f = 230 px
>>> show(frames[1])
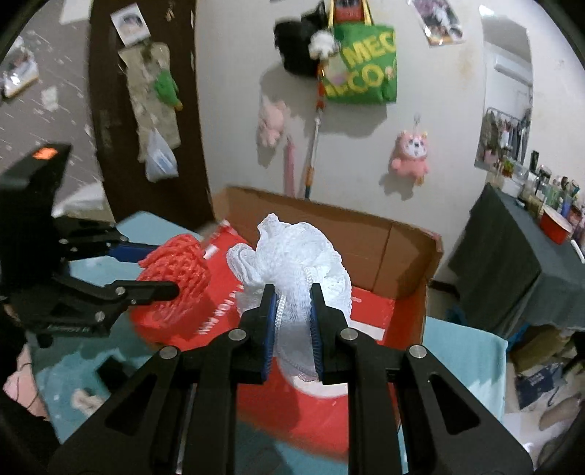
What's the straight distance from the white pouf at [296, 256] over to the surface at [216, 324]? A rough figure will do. 24 cm.
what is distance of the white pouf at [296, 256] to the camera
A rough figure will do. 12 cm.
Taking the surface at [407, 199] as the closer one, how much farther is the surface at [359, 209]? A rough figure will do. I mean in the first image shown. 17 cm.
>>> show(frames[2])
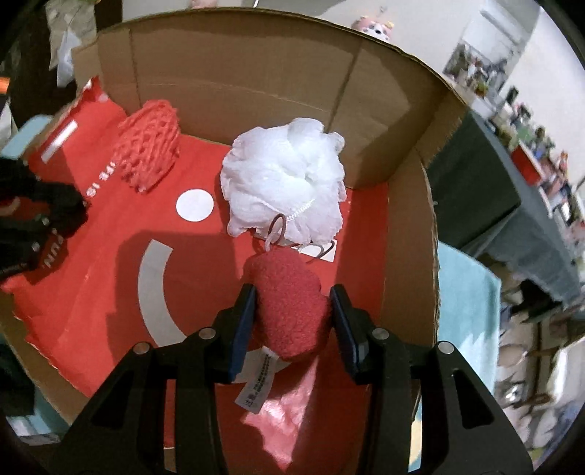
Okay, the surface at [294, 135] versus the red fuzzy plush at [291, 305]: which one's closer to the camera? The red fuzzy plush at [291, 305].
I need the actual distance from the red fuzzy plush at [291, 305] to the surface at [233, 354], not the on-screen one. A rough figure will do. 4 cm.
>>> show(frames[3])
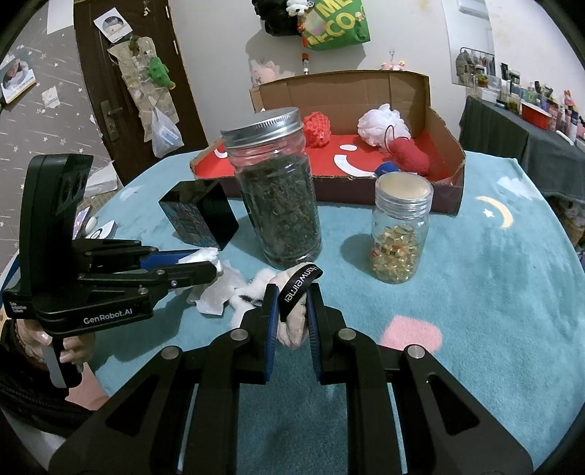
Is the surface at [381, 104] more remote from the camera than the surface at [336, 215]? Yes.
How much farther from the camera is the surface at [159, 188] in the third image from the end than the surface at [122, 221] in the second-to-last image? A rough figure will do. 115 cm.
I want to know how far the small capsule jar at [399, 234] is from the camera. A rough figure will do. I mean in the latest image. 14 cm.
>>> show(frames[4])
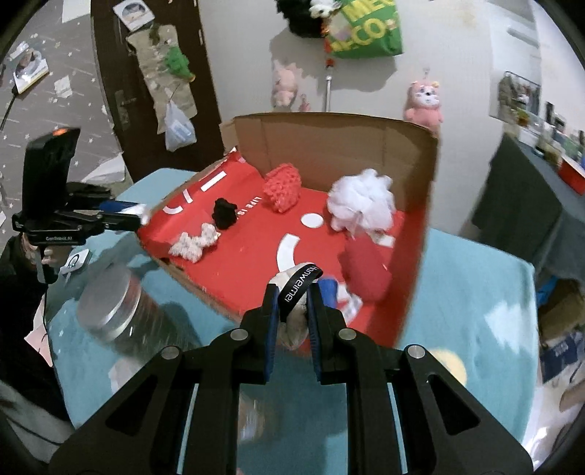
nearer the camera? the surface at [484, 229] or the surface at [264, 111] The surface at [484, 229].
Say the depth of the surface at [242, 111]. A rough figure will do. 141 cm.
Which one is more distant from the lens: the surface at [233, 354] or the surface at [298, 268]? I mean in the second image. The surface at [298, 268].
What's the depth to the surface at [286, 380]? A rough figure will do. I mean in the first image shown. 23 cm.
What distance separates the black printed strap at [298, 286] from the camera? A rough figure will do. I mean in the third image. 11 cm.
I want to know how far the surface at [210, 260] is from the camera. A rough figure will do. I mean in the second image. 15 cm.
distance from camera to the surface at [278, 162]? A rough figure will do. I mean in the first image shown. 132 cm.
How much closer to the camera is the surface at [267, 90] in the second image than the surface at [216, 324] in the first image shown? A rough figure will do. 15 cm.
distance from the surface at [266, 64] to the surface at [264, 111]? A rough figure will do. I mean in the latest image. 33 cm.
